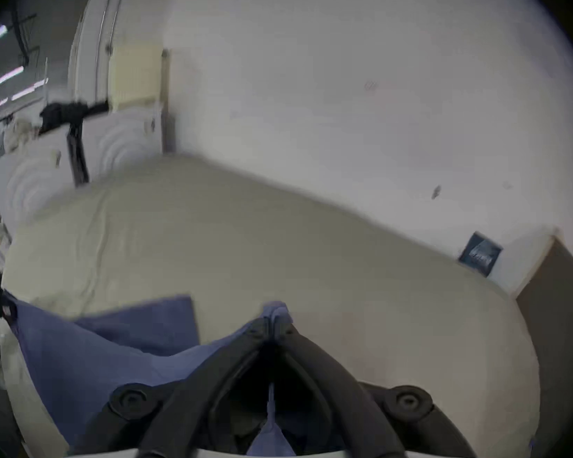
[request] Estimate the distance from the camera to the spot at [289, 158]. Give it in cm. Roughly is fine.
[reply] Depth: 84 cm.
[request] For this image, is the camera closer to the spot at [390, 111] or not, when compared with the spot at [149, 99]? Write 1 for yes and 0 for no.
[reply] 1
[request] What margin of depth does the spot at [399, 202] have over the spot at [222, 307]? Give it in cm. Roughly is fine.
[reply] Estimated 36 cm.
